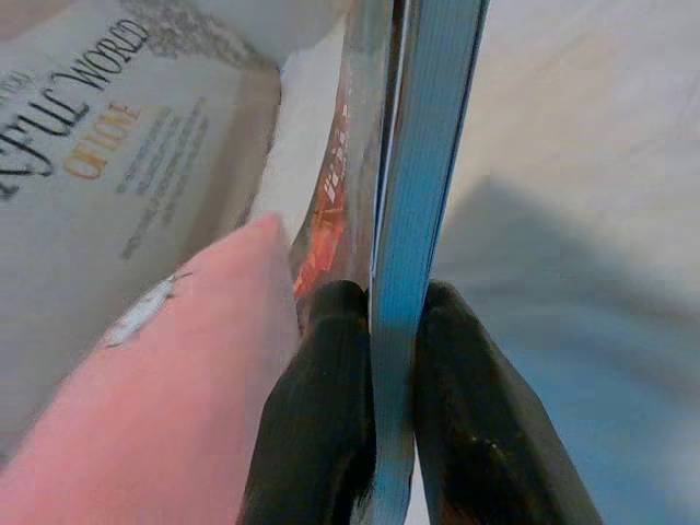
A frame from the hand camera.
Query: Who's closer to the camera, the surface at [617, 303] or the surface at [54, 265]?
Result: surface at [617, 303]
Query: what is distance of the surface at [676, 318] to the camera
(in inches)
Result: 7.6
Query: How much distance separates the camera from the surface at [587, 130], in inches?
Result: 11.7
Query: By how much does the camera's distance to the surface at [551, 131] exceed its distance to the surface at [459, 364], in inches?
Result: 10.0
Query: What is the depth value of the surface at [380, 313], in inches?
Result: 3.0
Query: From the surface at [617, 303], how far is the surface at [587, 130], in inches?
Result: 5.5
